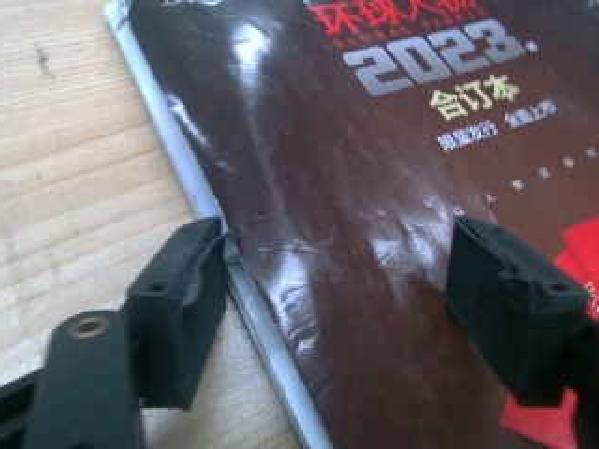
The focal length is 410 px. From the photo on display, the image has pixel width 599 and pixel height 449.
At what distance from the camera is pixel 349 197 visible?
0.103 meters

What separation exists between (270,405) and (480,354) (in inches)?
2.01

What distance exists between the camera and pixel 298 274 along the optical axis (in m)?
0.091

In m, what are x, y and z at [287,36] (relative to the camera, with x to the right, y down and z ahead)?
(-0.004, -0.066, 0.141)

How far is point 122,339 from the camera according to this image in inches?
2.38

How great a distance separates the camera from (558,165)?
0.139 meters

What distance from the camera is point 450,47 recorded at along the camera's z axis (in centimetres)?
16.1

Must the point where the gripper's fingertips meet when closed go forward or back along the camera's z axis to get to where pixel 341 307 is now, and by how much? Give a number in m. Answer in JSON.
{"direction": "back", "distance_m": 0.024}

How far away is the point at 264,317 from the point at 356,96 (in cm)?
7.7

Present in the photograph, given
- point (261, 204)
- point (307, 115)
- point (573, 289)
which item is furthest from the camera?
point (307, 115)

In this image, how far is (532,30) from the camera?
174 millimetres

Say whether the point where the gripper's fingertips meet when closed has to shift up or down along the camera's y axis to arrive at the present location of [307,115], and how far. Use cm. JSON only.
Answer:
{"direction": "up", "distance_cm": 4.0}

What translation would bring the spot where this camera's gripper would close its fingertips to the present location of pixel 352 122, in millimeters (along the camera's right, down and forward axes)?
(7, -38, 8)

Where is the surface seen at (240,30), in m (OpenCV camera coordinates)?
(-0.020, -0.065, 0.136)

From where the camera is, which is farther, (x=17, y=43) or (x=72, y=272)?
(x=17, y=43)

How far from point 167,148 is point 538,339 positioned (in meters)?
0.111

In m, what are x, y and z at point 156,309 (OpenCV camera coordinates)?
(-0.023, 0.014, 0.065)

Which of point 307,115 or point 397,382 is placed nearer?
point 397,382

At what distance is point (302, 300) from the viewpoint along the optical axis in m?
0.089

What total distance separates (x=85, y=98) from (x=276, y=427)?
0.120 metres

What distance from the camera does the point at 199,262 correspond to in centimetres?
7.8

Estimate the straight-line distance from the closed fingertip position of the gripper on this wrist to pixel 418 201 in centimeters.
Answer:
2.9

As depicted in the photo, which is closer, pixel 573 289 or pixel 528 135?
pixel 573 289

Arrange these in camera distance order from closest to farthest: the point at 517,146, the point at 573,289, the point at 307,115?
the point at 573,289 → the point at 307,115 → the point at 517,146

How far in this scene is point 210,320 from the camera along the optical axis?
8.1cm

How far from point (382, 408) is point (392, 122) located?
0.297ft
